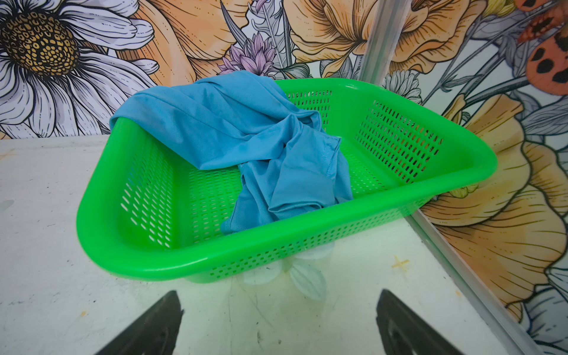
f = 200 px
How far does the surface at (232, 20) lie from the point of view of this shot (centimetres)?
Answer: About 33.2 centimetres
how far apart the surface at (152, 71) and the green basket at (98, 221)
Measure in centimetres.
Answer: About 33.7 centimetres
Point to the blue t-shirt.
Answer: (234, 129)
